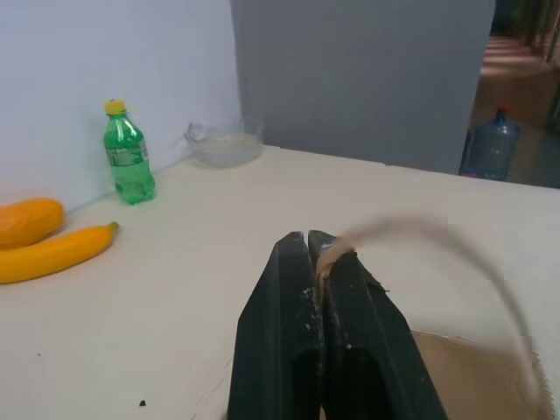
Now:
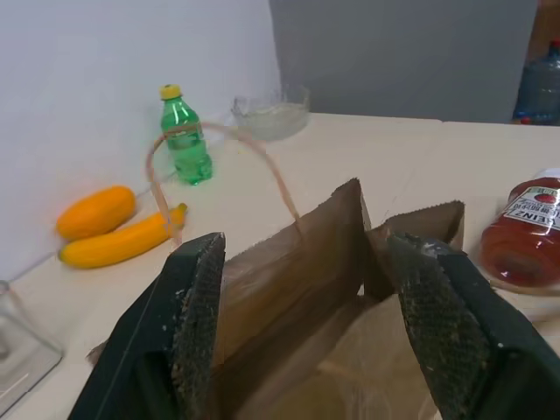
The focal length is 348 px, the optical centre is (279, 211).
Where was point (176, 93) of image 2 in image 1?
[120, 108]
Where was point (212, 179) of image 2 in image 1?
[154, 201]
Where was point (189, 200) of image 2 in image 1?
[124, 220]
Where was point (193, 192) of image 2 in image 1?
[131, 212]
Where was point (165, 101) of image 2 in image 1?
[110, 116]
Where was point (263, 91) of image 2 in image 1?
[222, 120]
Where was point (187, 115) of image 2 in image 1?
[132, 132]
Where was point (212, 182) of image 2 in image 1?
[153, 204]
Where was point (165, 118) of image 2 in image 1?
[108, 134]
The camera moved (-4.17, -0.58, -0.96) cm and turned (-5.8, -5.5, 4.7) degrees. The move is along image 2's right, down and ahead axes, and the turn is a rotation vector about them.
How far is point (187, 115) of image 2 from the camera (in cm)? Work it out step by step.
Same point in image 1: (132, 132)
Lens distortion: small
Without the rotation = (132, 132) rotated by (5.8, 5.5, -4.7) degrees = (159, 109)
Disparity in x = 159 − 187 = -28 px
Pixels from centre = 159 − 279 = -120 px
Depth = (focal length × move right − pixels from centre × move ahead) ÷ disparity = (348 × (-4.17) − (-120) × (-0.96)) ÷ (-28) = (-1451.16 − 115.2) ÷ (-28) = -1566.36 ÷ (-28) = 55.9 cm
